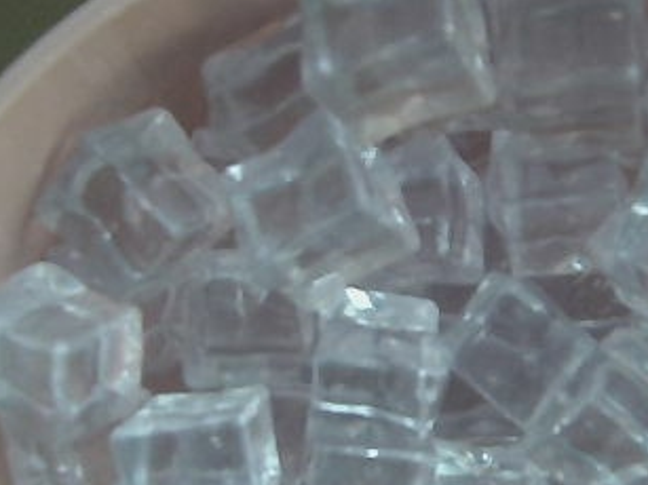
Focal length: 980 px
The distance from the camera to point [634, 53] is 15 centimetres.
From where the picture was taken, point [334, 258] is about 17 centimetres away.
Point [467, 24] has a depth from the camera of 15 centimetres.
